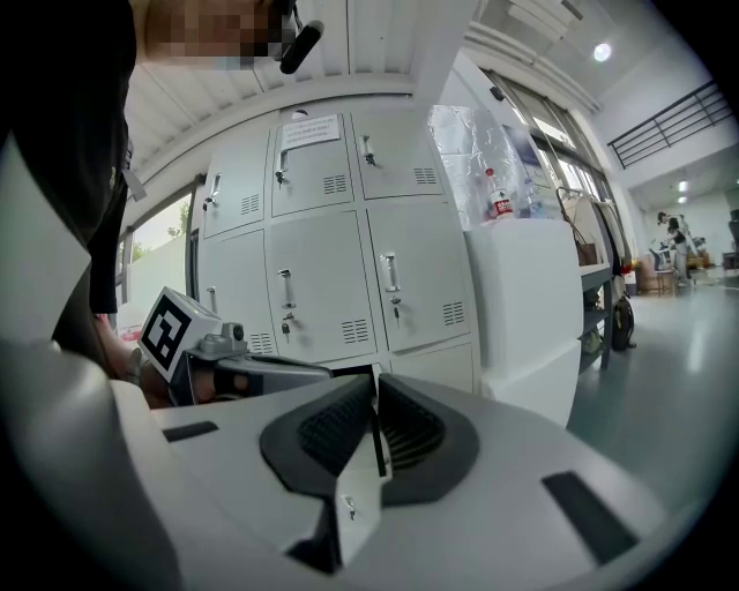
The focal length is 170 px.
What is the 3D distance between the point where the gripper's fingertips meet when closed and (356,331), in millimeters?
375

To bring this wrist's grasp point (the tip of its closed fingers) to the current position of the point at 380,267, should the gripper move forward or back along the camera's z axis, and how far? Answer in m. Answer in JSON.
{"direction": "forward", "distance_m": 0.372}

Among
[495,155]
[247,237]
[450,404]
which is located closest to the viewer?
[450,404]

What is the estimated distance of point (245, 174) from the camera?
48.3 centimetres

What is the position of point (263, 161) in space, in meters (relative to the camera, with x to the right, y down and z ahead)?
(-0.397, -0.476, 0.487)

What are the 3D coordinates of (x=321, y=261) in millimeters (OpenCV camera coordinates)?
(-144, -85, 475)

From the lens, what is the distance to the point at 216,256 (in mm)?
466

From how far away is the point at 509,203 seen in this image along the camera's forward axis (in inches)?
19.65

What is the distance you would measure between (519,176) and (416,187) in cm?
51.5

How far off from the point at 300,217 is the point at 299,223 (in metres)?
0.019

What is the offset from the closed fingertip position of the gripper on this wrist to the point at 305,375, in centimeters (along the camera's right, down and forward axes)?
(-4.8, 1.6, 2.3)

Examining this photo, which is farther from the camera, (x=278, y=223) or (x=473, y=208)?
(x=473, y=208)

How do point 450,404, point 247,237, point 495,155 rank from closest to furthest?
point 450,404
point 247,237
point 495,155

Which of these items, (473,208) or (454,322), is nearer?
(454,322)

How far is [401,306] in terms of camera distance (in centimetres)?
48.0

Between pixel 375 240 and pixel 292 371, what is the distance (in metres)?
0.419

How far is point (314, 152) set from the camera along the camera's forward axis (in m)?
0.493

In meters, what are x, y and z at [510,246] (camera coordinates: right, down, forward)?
(0.423, -0.139, 0.446)

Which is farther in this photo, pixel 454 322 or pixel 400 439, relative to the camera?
pixel 454 322

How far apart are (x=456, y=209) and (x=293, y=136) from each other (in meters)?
0.648

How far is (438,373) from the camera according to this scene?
488mm

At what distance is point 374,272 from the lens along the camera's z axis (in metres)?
0.482

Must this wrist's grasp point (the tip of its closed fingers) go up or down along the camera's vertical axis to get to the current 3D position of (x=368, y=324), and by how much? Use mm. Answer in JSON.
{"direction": "down", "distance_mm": 39}

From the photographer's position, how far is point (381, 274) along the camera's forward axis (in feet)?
1.569

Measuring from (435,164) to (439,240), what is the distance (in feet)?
0.951

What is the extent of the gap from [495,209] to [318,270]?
25.69 inches

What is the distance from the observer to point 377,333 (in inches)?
18.82
